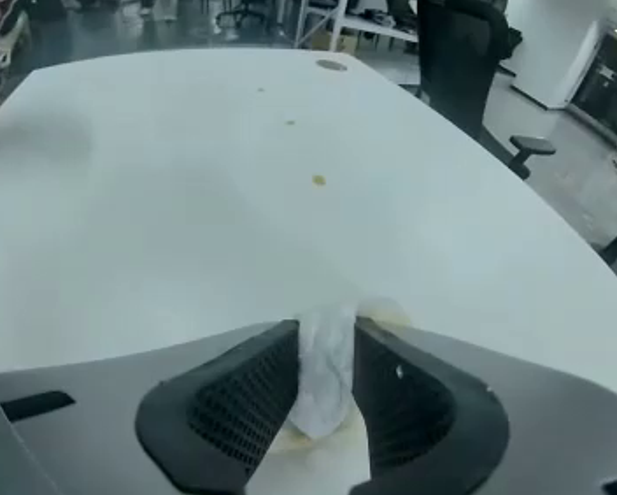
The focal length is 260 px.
Depth of the spot at column 368, row 285 from the viewer? (Unit: cm) Answer: From the lens, the spot at column 368, row 285 is about 15.9 cm away.
Is a tissue in the frame? Answer: yes
quick q: the spot at column 97, row 139 under 10 cm from the cam? Answer: no
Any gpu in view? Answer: no
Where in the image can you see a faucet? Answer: The camera can't see the faucet from here.
Locate the tabletop and estimate the distance from the camera (cm). Answer: column 191, row 188, 18.1 cm
